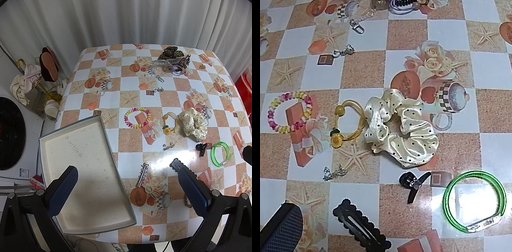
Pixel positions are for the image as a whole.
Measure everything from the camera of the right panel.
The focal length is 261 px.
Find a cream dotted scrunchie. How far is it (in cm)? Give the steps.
Location: (401, 132)
Edge pixels: (381, 98), (415, 166)
Apparent size = sqrt((415 - 381)^2 + (166 - 98)^2) = 76 px
Actual size ≈ 9.1 cm
Depth = focal length * actual size / apparent size = 261 * 9.1 / 76 = 31.3 cm
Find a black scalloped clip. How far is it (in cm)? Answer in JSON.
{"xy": [361, 230], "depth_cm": 29.6}
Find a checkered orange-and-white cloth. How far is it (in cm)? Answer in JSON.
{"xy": [506, 113], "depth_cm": 34.7}
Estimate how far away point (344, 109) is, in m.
0.346
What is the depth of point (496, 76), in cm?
36.7
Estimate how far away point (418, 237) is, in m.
0.296
